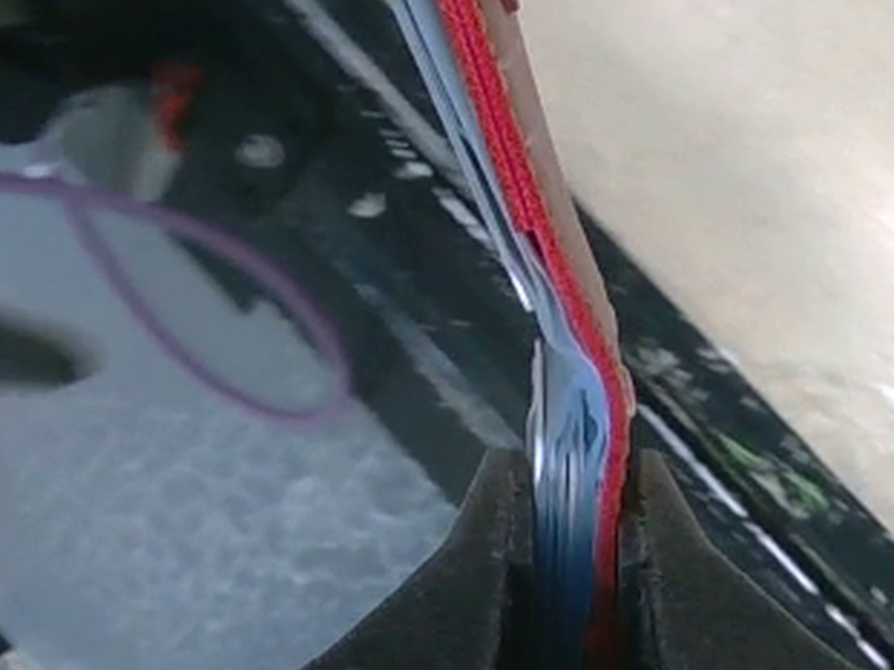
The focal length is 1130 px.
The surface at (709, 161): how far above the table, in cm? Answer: About 0.0 centimetres
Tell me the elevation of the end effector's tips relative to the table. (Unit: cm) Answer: About 23.9 centimetres
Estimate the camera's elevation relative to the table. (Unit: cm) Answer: About 35.4 centimetres
